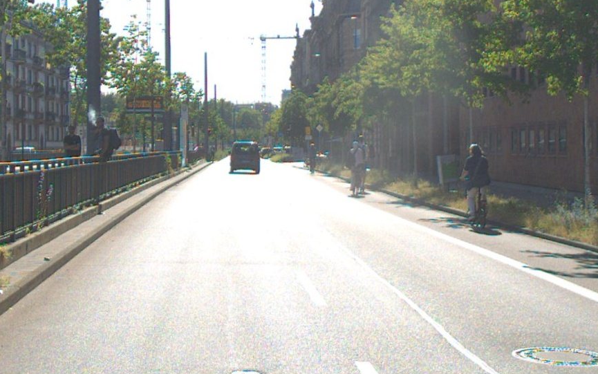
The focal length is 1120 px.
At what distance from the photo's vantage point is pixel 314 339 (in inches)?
366

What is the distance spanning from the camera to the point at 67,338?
29.6 ft

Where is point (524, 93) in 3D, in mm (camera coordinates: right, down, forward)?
(6333, -2516, 31808)

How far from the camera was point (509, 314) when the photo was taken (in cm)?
1103

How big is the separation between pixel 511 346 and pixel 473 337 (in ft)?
1.46

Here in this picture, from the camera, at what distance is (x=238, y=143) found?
65659 mm

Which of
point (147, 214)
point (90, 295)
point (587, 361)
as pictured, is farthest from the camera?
point (147, 214)

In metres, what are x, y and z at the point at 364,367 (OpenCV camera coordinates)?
(0.47, 1.24, 8.15)

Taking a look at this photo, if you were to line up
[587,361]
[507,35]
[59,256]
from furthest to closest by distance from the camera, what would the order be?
[507,35], [59,256], [587,361]

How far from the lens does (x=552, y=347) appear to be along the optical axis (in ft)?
30.6

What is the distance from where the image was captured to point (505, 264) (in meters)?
15.7

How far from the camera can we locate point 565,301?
12.0 metres

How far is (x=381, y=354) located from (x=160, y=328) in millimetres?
1988

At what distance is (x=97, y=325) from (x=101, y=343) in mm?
859

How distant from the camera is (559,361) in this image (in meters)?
8.76

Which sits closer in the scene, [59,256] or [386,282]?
[386,282]

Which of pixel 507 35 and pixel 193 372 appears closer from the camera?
pixel 193 372

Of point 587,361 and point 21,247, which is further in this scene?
point 21,247

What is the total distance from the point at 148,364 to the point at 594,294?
6408 mm

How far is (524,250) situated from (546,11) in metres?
4.77

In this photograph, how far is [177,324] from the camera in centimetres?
988

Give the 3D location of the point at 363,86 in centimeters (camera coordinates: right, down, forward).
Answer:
(291, -434, 5091)

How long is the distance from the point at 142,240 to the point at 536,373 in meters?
11.1
